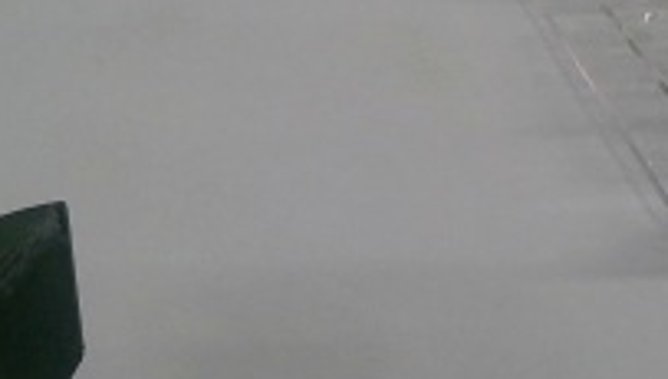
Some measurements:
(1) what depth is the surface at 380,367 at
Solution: Looks like 18.2 cm.
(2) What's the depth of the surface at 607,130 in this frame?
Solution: Approximately 25.7 cm.
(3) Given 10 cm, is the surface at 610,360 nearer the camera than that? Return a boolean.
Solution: False
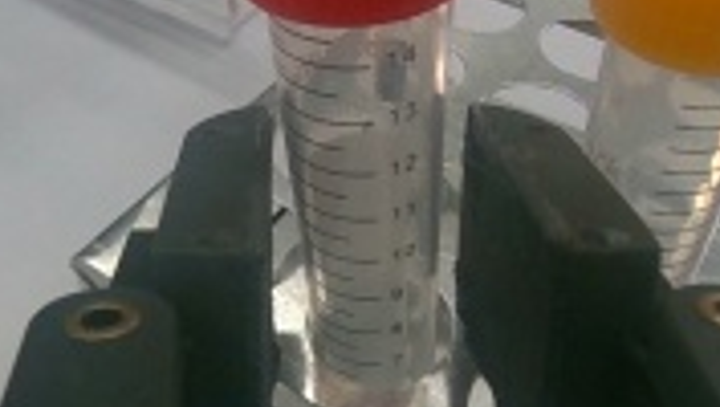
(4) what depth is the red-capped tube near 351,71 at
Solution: Looks like 7.1 cm.
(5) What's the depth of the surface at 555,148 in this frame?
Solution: Approximately 8.7 cm.
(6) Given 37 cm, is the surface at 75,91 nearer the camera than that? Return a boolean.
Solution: True
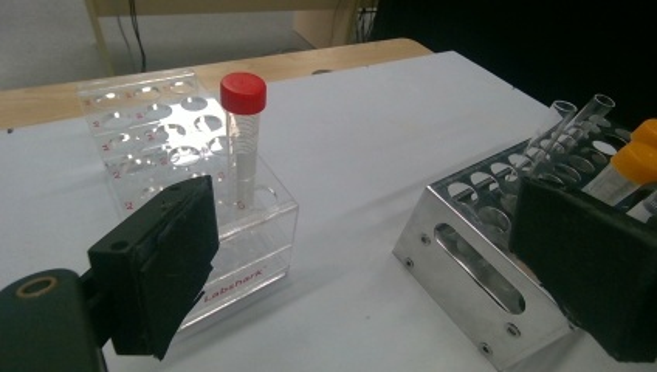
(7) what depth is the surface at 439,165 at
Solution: Looks like 34.4 cm.
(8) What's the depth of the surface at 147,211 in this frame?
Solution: Approximately 7.5 cm.
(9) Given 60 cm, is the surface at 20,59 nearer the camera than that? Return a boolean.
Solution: False
